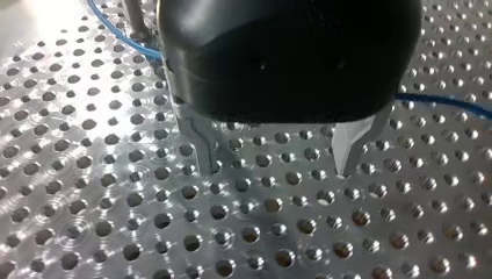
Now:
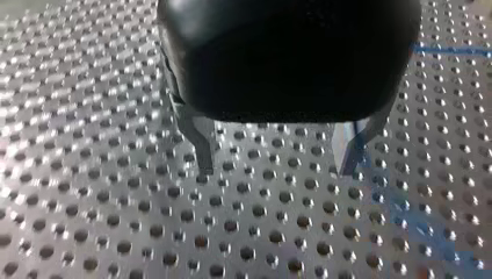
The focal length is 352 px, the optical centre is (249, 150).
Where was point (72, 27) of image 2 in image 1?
[23, 99]
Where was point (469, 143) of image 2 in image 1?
out of view
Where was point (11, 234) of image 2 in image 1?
out of view
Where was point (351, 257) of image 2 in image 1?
out of view
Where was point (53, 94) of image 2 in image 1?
[56, 205]
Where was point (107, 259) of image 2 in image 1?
out of view
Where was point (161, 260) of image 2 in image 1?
out of view
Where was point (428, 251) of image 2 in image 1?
out of view
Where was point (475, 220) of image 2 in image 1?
out of view
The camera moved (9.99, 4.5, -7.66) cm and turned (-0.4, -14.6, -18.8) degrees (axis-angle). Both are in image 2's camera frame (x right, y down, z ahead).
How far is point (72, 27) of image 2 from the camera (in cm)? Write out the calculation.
In image 1: (23, 99)
Lens distortion: small
Corrected for the turn = (23, 99) rotated by (0.4, 14.6, 18.8) degrees = (157, 53)
Disparity in x = 157 - 72 = 85 px
Pixels from centre = 157 - 249 = -92 px
Depth = (focal length * move right - pixels from centre * move ahead) / disparity = (352 * 9.99 - (-92) * (-7.66)) / 85 = (3516.48 - 704.72) / 85 = 2811.76 / 85 = 33.1 cm
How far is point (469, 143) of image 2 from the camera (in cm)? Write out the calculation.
In image 1: out of view, so can't triangulate
Depth by eye: about 25.0 cm
